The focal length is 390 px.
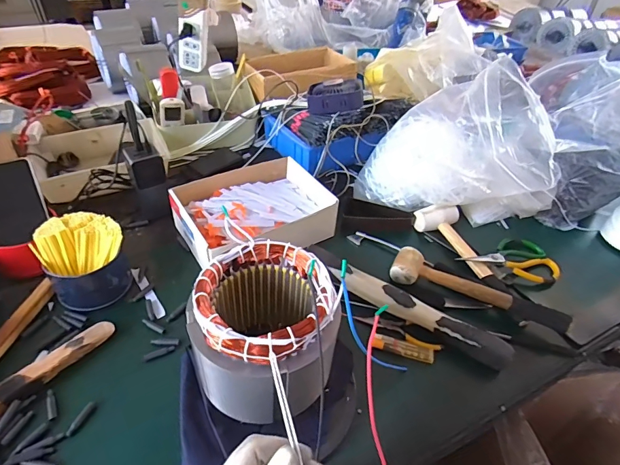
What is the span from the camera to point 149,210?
71.8cm

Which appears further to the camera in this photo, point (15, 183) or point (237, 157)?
point (237, 157)

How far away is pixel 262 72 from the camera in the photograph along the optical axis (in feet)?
2.98

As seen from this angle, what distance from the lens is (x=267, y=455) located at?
30.2cm

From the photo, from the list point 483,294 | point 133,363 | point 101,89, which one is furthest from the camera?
point 101,89

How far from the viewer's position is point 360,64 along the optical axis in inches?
46.52

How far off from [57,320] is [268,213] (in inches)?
13.67

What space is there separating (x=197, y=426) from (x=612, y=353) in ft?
5.63

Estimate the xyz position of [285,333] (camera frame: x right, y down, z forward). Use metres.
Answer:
(-0.022, 0.089, 0.341)

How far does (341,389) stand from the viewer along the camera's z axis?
468mm

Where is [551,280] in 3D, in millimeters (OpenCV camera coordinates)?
(407, 81, 651)

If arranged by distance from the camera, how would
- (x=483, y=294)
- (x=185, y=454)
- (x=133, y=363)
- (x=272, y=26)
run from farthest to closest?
(x=272, y=26) → (x=483, y=294) → (x=133, y=363) → (x=185, y=454)

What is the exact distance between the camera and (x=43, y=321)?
1.778ft

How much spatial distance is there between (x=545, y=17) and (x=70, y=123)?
213.1 cm

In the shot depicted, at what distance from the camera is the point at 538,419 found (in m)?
1.06

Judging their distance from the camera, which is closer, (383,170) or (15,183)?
(15,183)

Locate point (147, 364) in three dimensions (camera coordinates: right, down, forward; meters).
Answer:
(-0.210, 0.171, 0.499)

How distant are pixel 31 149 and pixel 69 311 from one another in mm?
430

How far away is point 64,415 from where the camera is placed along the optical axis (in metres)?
0.45

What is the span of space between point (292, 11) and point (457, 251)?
1.12 m

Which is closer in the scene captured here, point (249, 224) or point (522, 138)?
point (249, 224)

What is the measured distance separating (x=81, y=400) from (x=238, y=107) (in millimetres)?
699

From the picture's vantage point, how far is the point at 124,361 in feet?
1.65
